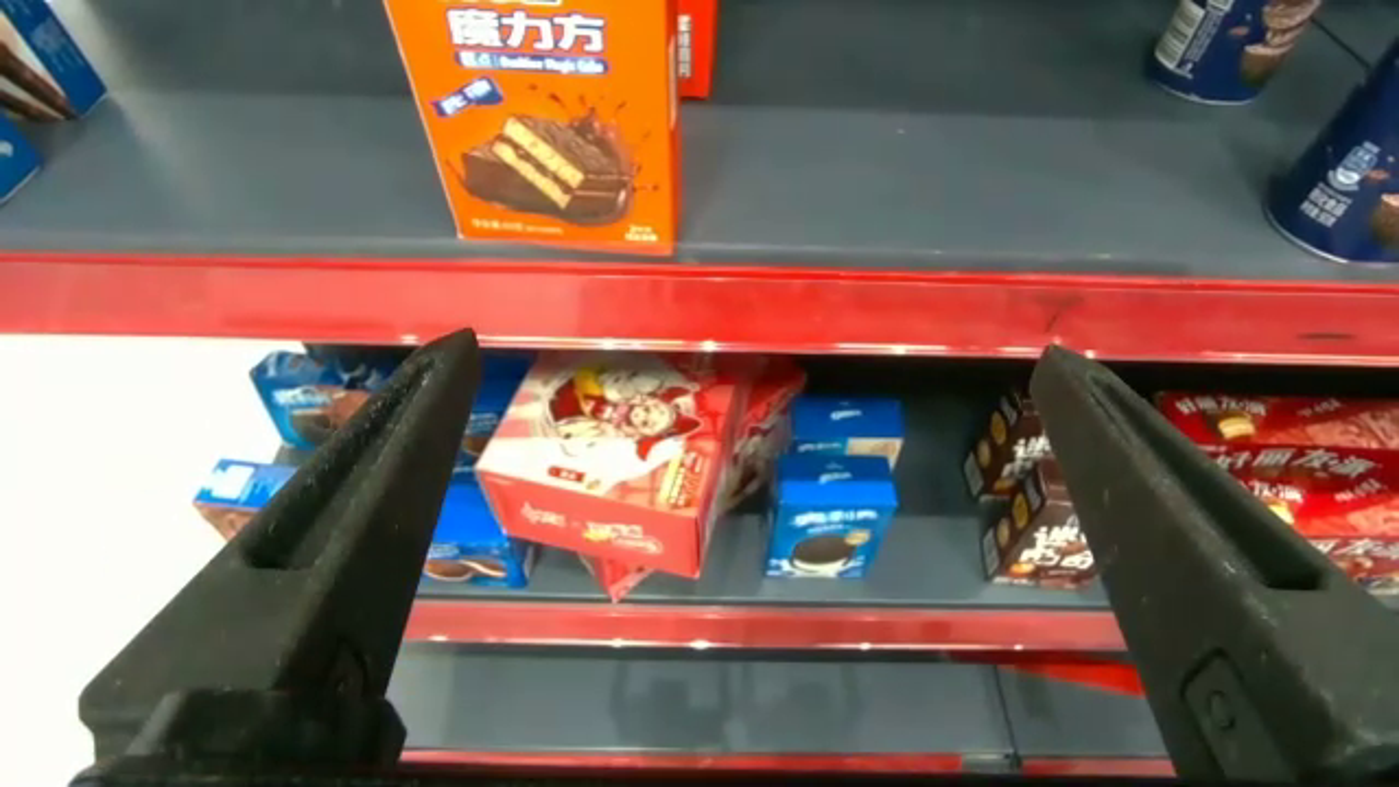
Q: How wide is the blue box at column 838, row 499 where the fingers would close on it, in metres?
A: Something like 0.097 metres.
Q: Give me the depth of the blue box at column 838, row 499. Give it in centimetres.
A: The blue box at column 838, row 499 sits about 58.4 centimetres away.
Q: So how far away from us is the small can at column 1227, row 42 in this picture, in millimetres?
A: The small can at column 1227, row 42 sits about 397 millimetres away.
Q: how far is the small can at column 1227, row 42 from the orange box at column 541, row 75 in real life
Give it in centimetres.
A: About 38.4 centimetres, straight-line.
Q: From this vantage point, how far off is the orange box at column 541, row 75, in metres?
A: Looks like 0.269 metres.
